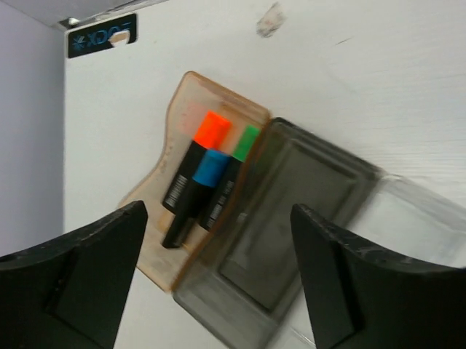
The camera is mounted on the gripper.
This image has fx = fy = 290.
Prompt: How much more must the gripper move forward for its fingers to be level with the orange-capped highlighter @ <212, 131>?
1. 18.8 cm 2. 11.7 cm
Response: 2.

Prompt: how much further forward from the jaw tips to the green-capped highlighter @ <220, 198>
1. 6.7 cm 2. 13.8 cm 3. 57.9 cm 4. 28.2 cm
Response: 1.

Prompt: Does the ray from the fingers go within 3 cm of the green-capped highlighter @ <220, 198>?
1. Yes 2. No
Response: 2.

